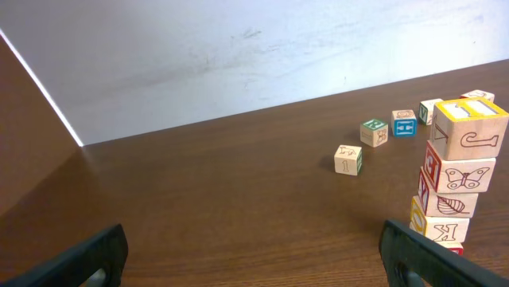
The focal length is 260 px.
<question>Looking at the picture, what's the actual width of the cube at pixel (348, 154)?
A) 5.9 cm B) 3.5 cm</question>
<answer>B) 3.5 cm</answer>
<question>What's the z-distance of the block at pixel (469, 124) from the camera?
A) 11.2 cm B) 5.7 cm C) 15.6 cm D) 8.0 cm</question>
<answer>C) 15.6 cm</answer>
